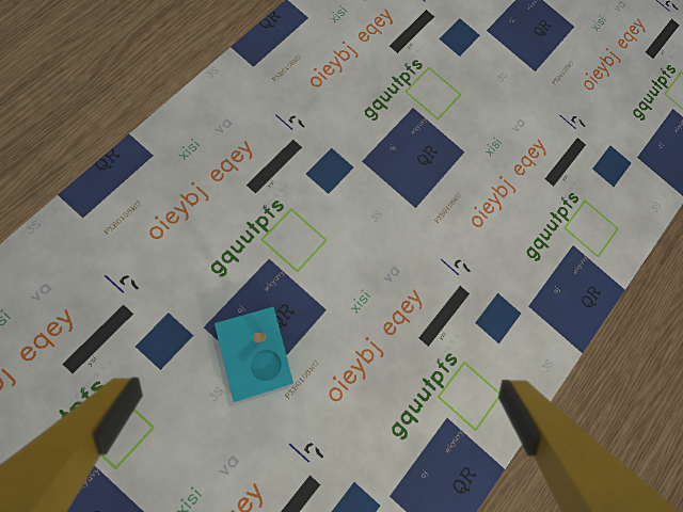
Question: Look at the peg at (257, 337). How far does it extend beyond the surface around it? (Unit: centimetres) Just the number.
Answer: 4.3

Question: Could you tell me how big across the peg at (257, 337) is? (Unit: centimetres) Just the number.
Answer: 0.8

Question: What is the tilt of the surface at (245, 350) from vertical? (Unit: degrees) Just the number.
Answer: 90

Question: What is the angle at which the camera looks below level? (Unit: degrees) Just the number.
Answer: 77

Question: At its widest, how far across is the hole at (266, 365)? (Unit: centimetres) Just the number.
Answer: 2.9

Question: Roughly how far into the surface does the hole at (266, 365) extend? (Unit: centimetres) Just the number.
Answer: 0.6

